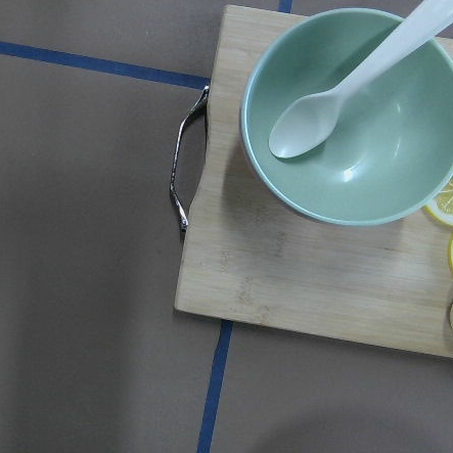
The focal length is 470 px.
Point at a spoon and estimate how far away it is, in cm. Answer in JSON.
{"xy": [307, 123], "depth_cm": 32.6}
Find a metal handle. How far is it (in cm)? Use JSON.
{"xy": [197, 109], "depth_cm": 37.3}
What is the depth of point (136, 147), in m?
0.373
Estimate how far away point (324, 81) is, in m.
0.338
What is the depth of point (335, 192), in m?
0.328
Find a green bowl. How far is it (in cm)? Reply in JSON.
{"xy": [391, 153], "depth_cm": 32.7}
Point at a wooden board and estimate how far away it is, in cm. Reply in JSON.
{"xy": [262, 264], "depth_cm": 35.8}
